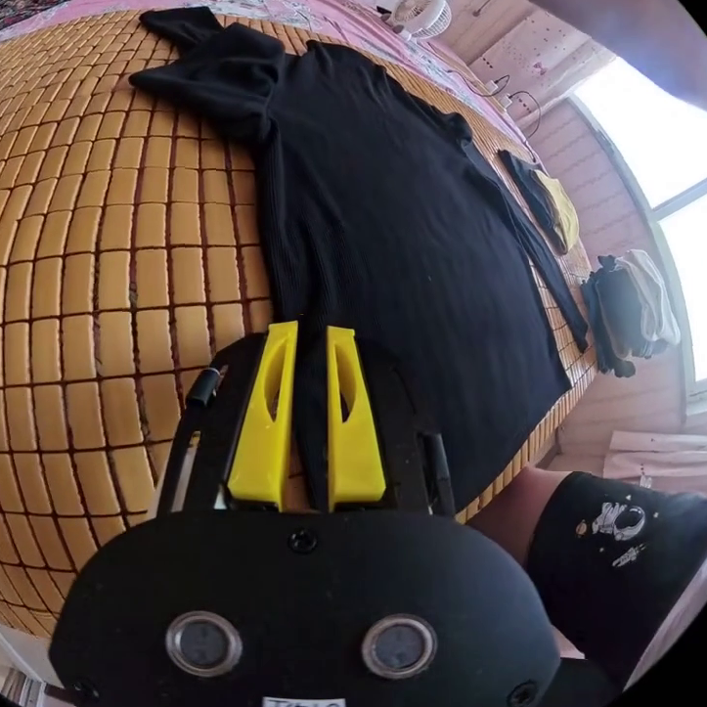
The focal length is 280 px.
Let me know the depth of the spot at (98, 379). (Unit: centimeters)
around 12.9 centimeters
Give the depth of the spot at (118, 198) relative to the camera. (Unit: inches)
around 5.7 inches
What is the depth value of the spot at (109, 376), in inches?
around 5.3 inches
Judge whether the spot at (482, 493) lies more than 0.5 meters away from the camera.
no
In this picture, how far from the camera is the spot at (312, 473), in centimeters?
around 19.4 centimeters
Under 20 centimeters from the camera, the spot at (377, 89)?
no
